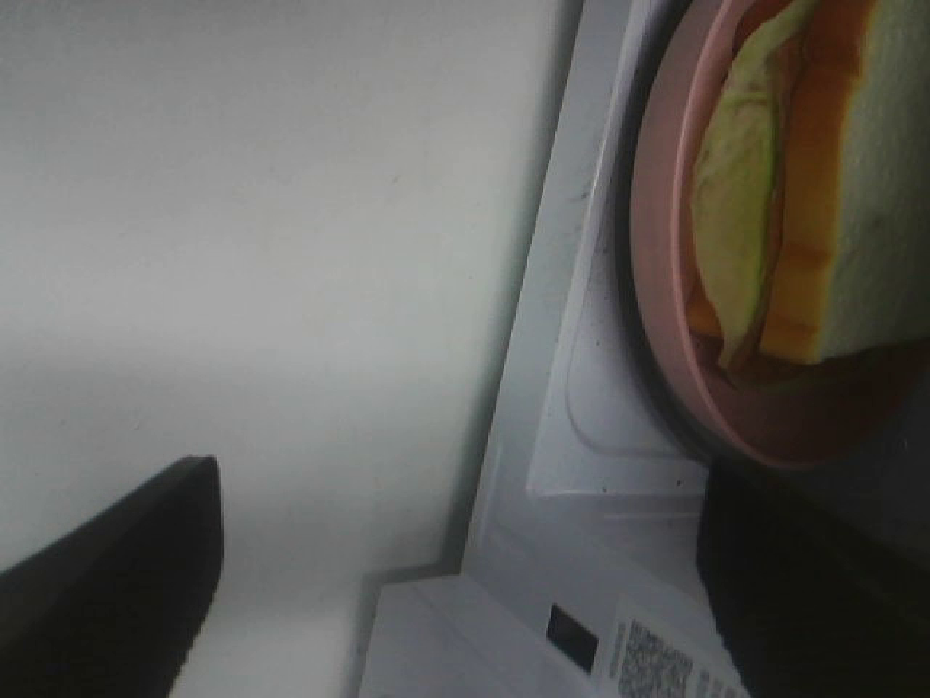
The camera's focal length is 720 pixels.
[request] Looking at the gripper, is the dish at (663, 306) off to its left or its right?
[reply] right
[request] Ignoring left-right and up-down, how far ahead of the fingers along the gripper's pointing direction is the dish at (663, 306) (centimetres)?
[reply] 13.0
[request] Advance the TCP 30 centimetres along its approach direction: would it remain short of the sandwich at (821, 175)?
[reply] no
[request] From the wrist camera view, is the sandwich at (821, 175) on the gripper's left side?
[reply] no
